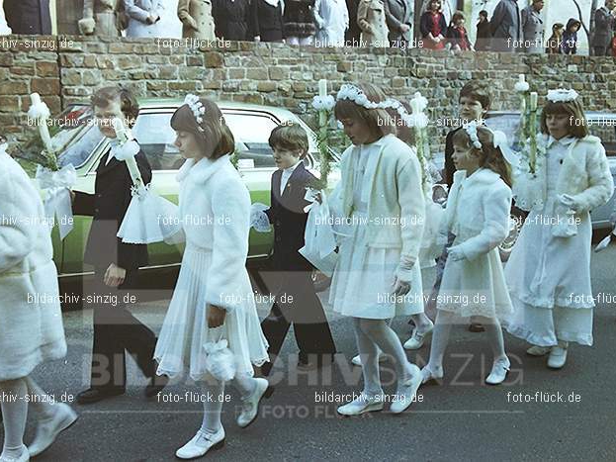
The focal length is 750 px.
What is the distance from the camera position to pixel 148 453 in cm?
367

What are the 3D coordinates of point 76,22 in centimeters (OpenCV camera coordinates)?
(-363, -327, 1177)

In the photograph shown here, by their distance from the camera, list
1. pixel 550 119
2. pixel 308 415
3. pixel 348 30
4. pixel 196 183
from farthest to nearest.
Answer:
pixel 348 30
pixel 550 119
pixel 308 415
pixel 196 183

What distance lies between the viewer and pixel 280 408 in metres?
4.27

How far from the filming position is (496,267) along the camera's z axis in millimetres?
4683

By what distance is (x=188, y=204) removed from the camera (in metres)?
3.57

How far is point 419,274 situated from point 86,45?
7311mm

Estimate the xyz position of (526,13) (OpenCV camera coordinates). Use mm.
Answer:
(4626, -4605, 15926)

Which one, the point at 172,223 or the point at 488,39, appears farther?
the point at 488,39

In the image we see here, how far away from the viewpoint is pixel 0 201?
10.3 feet

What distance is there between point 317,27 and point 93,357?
29.6 feet

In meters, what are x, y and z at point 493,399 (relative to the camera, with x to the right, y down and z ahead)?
(1.10, 1.00, 4.45)

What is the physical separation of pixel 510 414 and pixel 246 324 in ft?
5.39

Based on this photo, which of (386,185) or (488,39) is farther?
(488,39)

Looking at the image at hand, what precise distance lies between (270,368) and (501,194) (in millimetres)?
1770

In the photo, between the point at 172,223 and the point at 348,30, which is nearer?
the point at 172,223

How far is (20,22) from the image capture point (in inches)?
378

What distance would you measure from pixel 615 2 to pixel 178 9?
12.4 m

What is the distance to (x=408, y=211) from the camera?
3857 mm

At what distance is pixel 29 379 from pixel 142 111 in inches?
132

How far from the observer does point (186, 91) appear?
1117cm

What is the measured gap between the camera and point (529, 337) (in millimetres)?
5068

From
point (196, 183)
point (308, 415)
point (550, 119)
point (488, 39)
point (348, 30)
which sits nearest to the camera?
point (196, 183)
